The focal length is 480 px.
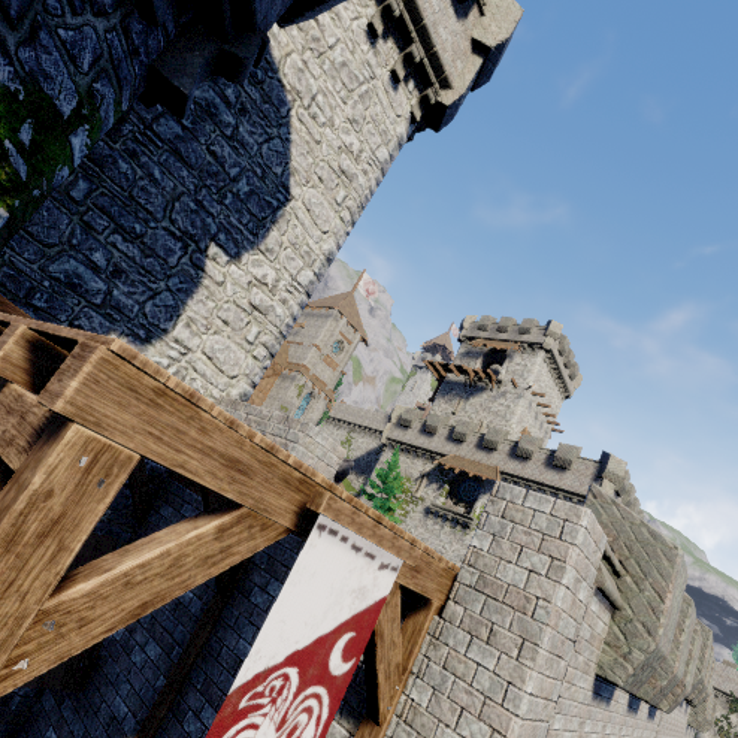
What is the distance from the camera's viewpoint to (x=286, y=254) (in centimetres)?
951

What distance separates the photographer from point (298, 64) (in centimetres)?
919

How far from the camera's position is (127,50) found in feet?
16.1

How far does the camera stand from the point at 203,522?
271 cm

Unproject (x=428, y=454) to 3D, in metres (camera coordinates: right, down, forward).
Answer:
(5.36, 7.90, 43.11)

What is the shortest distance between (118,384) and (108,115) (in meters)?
4.39

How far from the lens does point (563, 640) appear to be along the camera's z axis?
4.41m

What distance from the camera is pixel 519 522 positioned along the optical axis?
472cm

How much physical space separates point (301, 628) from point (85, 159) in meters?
6.93

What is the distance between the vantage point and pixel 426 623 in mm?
4566

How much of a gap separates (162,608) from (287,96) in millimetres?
8913

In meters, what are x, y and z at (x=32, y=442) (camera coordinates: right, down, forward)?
(-1.65, 0.37, 2.32)

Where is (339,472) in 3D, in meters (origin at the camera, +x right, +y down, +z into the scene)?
(-3.32, 11.97, 54.05)

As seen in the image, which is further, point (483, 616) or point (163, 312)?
point (163, 312)

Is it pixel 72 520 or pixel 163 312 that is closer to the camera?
pixel 72 520

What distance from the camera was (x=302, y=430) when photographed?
7.10 m

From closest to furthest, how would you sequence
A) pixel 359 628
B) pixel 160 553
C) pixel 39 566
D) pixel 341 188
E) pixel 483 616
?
pixel 39 566
pixel 160 553
pixel 359 628
pixel 483 616
pixel 341 188

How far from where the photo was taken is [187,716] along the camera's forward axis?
543 cm

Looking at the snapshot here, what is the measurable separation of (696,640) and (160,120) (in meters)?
14.0

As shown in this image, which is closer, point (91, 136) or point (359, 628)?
point (359, 628)

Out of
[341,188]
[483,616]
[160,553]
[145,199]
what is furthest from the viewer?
[341,188]

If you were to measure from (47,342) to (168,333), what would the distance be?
5.01 meters

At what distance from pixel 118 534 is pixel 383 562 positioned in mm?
6077
